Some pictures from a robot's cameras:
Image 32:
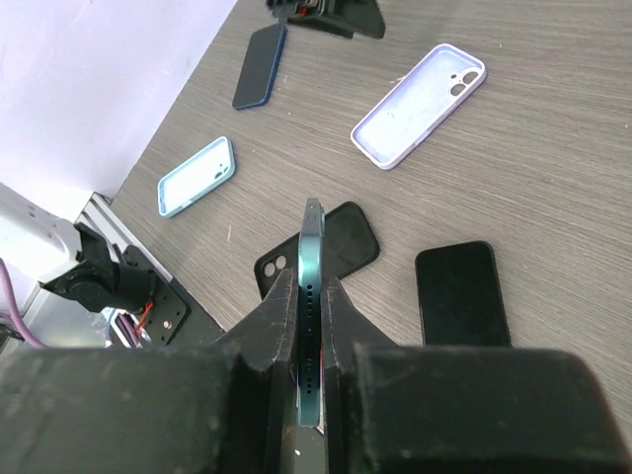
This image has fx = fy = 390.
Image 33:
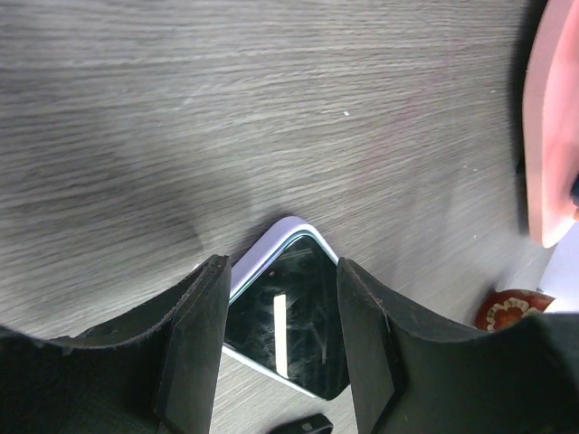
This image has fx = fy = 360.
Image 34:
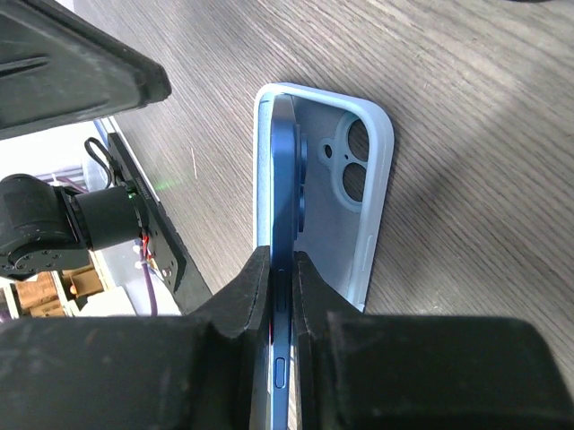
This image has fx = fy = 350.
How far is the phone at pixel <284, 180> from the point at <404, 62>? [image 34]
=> 58 millimetres
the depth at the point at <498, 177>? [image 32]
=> 364 millimetres
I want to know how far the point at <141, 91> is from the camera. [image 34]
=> 134 millimetres
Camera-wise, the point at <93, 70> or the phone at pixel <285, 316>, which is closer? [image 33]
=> The point at <93, 70>
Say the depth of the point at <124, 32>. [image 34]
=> 309 millimetres
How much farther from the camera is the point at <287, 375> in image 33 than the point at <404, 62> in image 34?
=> 102 millimetres
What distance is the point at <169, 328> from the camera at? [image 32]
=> 520 millimetres
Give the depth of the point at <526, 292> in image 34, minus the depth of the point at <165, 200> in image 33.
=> -32 millimetres
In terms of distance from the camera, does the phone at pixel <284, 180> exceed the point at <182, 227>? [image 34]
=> No
